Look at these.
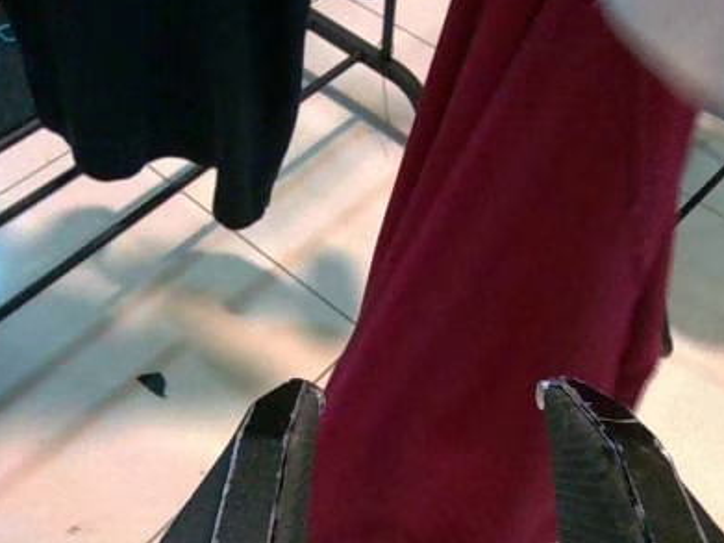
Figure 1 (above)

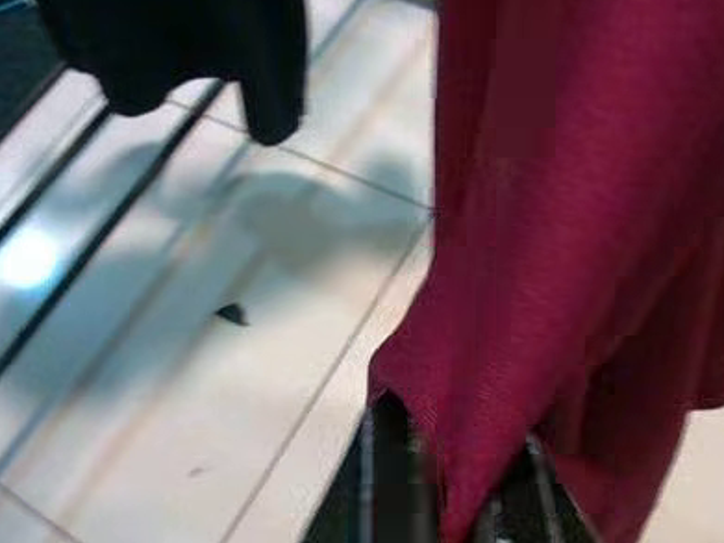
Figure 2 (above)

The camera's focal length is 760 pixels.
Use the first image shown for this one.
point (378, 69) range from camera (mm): 1127
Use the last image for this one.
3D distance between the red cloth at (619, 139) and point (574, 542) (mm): 38
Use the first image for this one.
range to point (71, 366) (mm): 936
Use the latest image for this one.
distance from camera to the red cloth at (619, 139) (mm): 67
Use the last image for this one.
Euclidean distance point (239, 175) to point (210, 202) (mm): 55
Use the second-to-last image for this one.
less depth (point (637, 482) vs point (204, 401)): point (637, 482)
